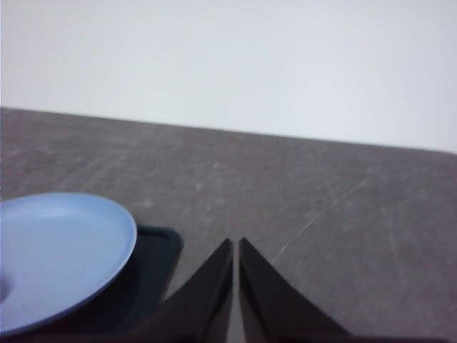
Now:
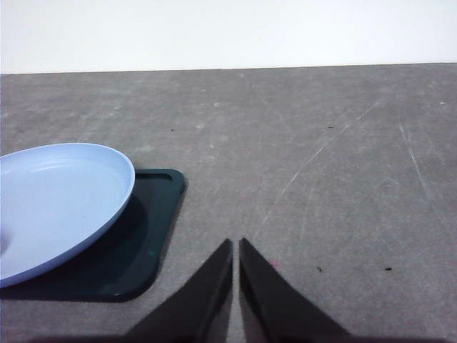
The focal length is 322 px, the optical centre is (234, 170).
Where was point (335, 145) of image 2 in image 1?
[322, 221]
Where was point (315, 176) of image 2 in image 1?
[302, 250]
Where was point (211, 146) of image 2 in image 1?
[208, 208]
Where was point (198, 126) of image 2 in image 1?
[197, 186]
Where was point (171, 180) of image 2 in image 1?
[167, 240]
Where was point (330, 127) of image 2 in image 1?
[319, 202]
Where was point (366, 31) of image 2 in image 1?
[357, 114]
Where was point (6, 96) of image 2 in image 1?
[16, 132]
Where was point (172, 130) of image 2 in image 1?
[173, 187]
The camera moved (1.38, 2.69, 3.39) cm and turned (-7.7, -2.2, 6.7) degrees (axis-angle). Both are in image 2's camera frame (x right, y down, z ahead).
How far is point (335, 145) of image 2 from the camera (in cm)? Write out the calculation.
In image 1: (322, 221)
Lens distortion: small
Corrected for the turn = (322, 221) rotated by (7.7, 2.2, -6.7) degrees = (337, 166)
Shift in y = 166 − 145 = 21 px
Pixels from centre = 166 − 170 = -4 px
Depth = (focal length × move down − pixels from centre × move ahead) / shift = (322 × 2.69 − (-4) × 3.39) / 21 = (866.18 − (-13.56)) / 21 = 879.74 / 21 = 41.9 cm
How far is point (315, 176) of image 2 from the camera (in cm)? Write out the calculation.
In image 1: (302, 250)
Lens distortion: small
Corrected for the turn = (302, 250) rotated by (7.7, 2.2, -6.7) degrees = (320, 197)
Shift in y = 197 − 176 = 21 px
Pixels from centre = 197 − 170 = 27 px
Depth = (focal length × move down − pixels from centre × move ahead) / shift = (322 × 2.69 − 27 × 3.39) / 21 = (866.18 − 91.53) / 21 = 774.65 / 21 = 36.9 cm
